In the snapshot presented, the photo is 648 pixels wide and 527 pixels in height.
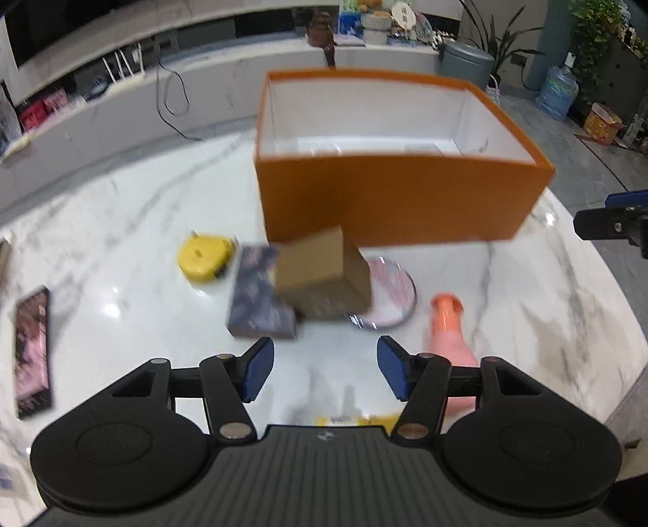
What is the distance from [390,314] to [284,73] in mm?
314

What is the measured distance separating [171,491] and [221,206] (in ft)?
1.13

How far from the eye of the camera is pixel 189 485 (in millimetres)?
42

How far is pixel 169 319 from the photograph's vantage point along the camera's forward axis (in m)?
0.26

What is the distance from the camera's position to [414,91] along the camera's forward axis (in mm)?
356

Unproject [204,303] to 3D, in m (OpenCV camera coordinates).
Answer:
(-0.117, 0.030, 0.273)

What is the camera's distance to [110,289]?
0.28 metres

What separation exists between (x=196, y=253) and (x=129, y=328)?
0.10 metres

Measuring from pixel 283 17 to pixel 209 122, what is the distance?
683 mm

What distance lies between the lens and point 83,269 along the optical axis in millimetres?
291

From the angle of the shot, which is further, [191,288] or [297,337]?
[191,288]

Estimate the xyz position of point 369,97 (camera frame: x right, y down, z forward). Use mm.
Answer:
(59, -238, 362)

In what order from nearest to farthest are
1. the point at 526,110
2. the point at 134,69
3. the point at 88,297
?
the point at 88,297
the point at 134,69
the point at 526,110

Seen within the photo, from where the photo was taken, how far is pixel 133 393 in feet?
0.25

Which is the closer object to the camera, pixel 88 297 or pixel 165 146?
pixel 88 297

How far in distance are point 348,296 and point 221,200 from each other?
0.22m

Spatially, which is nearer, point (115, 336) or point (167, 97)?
point (115, 336)

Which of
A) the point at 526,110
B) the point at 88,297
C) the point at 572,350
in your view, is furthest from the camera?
the point at 526,110

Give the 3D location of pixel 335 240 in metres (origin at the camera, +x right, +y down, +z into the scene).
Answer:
(0.007, -0.023, 0.221)

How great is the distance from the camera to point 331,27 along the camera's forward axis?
1.00m

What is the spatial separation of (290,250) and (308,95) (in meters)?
0.24

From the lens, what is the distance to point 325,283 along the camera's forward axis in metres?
0.21

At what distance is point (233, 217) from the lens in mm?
335
